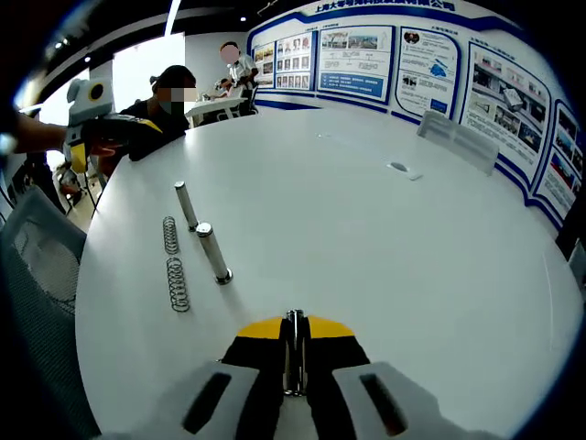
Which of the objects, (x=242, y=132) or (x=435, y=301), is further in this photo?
(x=242, y=132)

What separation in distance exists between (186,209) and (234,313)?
12.1cm

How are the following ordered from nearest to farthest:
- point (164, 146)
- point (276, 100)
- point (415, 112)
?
point (164, 146) → point (415, 112) → point (276, 100)

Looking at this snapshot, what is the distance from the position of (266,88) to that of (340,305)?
4.255 m

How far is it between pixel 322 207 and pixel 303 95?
3152mm

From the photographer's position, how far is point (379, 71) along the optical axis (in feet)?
4.937

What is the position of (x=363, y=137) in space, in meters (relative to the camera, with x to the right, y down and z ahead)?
(0.206, -0.274, 0.521)

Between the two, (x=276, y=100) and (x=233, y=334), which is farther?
(x=276, y=100)

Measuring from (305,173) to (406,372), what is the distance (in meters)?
0.292

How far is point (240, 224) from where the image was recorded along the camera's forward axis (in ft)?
0.689

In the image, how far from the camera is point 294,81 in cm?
258.2

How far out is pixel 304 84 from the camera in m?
2.467

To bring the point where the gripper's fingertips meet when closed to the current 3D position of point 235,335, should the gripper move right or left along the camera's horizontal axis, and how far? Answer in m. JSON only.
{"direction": "left", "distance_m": 0.048}

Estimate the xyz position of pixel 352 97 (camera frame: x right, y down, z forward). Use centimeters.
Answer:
(72.0, -164.2, 199.1)

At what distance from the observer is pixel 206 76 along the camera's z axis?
2974 mm

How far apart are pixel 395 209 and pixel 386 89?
220.1 cm

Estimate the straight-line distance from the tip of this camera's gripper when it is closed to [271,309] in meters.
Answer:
0.027

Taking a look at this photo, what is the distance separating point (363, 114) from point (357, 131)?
1.896 m

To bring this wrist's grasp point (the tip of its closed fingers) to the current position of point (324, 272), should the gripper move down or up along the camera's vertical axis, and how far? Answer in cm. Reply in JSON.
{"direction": "up", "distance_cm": 2.1}

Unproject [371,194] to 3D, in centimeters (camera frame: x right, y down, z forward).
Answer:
(11.0, -4.7, 26.7)

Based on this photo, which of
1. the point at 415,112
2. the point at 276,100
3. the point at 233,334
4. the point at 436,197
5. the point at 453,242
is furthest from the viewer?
the point at 276,100

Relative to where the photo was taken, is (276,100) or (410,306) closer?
(410,306)

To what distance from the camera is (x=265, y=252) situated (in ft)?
0.595

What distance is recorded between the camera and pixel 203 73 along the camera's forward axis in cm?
289.5

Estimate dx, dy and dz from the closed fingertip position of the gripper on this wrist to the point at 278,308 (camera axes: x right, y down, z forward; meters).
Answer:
(-0.018, 0.001, 0.014)

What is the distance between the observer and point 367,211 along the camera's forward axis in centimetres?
23.6

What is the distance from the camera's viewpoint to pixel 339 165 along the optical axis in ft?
1.107
